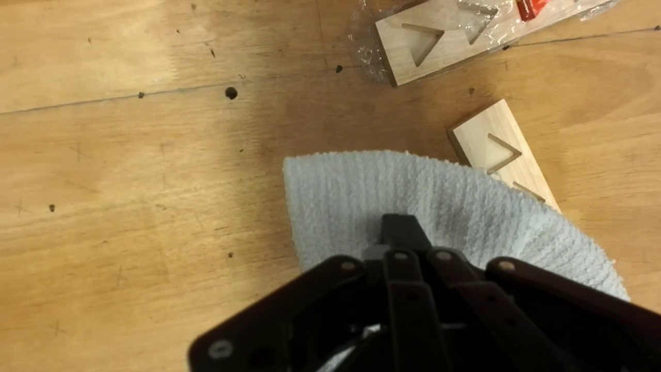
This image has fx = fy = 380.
Looking through the camera, pixel x=394, y=40 is about 12 inches away.
Between pixel x=303, y=251 and pixel x=642, y=277, the nearer to the camera turns out to be pixel x=303, y=251.
Straight-line distance, pixel x=90, y=141 to pixel x=394, y=40: 10 inches.
The picture puts pixel x=135, y=129 at a depth of 12 inches.
Seen from the camera, pixel x=403, y=106 lies at a depth of 13 inches.
